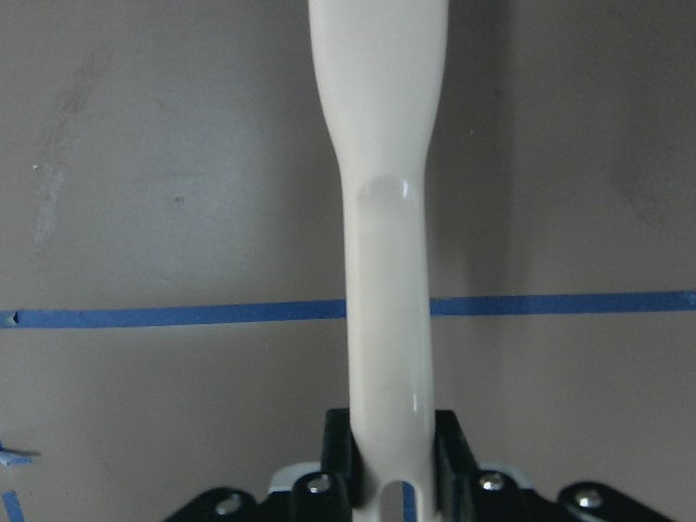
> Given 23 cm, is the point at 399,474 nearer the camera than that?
yes
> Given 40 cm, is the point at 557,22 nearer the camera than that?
yes
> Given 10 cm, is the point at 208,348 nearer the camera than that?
no
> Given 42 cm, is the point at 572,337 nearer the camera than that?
yes
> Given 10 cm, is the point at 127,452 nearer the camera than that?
no
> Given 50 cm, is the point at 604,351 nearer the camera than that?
yes
